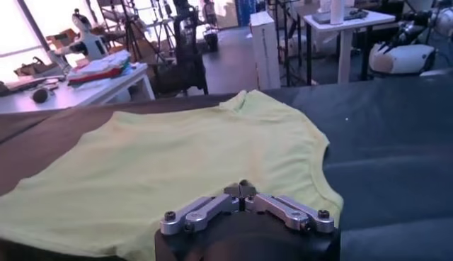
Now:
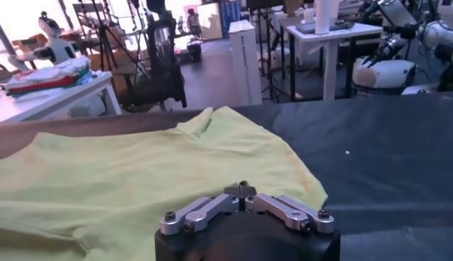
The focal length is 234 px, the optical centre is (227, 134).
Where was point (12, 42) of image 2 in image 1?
[46, 37]
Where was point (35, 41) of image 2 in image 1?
[66, 36]
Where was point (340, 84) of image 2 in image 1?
[357, 71]
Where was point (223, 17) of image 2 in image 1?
[238, 5]
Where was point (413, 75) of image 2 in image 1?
[433, 59]
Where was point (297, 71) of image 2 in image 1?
[314, 59]
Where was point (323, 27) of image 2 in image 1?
[338, 17]
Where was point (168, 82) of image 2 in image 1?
[191, 71]
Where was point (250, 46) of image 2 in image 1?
[270, 38]
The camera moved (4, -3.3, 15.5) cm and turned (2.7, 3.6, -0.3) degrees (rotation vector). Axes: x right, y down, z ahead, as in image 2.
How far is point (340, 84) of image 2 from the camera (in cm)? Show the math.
Match in image 1: (357, 71)
Lens distortion: small
With the camera's turn undone = (357, 71) rotated by (-2.7, -3.6, 0.3) degrees = (337, 85)
Disparity in x = 337 - 340 = -3 px, too small to triangulate
Depth by eye ~ 263.5 cm
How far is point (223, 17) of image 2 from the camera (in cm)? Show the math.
Match in image 1: (238, 5)
Lens distortion: small
With the camera's turn undone = (238, 5) rotated by (-2.7, -3.6, 0.3) degrees = (224, 19)
Disparity in y = 19 - 17 = 2 px, too small to triangulate
Depth by eye ~ 658.6 cm
